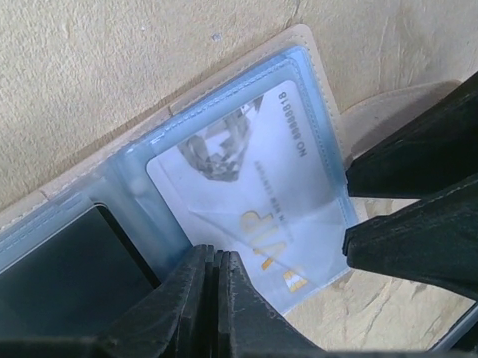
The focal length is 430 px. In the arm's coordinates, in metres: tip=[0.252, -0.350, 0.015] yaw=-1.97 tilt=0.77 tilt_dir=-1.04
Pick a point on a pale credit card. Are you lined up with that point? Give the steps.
Pale credit card: at (241, 179)
Spot straight below the gripper: (206, 252)
Gap right in the picture ≈ 0.013 m
Gap up in the picture ≈ 0.025 m
Picture right, in the arm's axes = (cos(yaw), sin(yaw)) = (cos(-1.97), sin(-1.97)) = (-0.389, -0.921)
Picture up, in the arm's axes = (-sin(yaw), cos(yaw)) = (0.921, -0.389)
Move = gap right × picture right + gap up × picture up = 0.013 × (-0.389, -0.921) + 0.025 × (0.921, -0.389) = (0.018, -0.022) m
Target = tip + move = (0.252, -0.350) + (0.018, -0.022) = (0.270, -0.372) m
Length of the move = √(0.018² + (-0.022)²) = 0.028 m
Lined up (within 0.02 m)? 0.028 ≥ 0.02, so no
